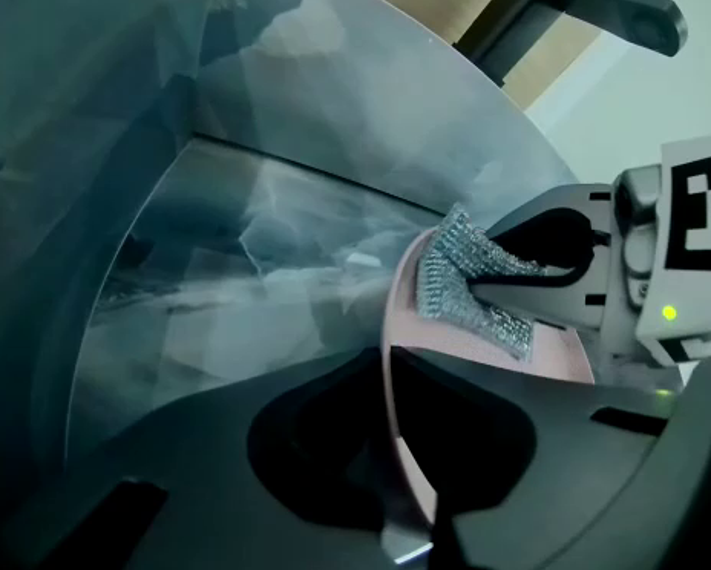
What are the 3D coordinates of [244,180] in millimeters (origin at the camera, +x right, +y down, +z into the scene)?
(-74, -65, 133)

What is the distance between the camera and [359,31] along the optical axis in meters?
0.077

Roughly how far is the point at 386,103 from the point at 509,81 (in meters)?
0.229

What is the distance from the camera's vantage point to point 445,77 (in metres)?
0.100

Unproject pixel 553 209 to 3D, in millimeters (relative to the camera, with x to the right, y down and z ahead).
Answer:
(127, -44, 112)

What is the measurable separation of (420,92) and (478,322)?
0.529 feet

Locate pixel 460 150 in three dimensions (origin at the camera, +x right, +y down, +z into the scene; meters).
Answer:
(0.083, -0.104, 0.151)

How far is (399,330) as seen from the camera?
135 millimetres

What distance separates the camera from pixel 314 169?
16.5cm

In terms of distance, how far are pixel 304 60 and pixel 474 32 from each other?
149 millimetres

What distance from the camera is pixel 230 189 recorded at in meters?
0.125

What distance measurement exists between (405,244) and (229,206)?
12.7 cm

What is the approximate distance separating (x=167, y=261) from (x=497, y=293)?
0.184 metres

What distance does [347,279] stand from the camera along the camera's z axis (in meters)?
0.137

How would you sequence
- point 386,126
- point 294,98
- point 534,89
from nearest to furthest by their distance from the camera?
point 294,98 < point 386,126 < point 534,89

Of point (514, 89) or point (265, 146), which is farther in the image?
point (514, 89)

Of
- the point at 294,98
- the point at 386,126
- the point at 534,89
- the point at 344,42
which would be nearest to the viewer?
the point at 344,42

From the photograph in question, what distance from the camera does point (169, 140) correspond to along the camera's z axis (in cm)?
9.6

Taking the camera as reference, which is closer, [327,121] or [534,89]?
[327,121]

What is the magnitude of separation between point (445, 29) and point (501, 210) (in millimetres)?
205

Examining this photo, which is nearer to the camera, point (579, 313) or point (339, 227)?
point (579, 313)

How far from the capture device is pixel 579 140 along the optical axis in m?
0.262

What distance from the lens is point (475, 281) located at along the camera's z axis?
150mm
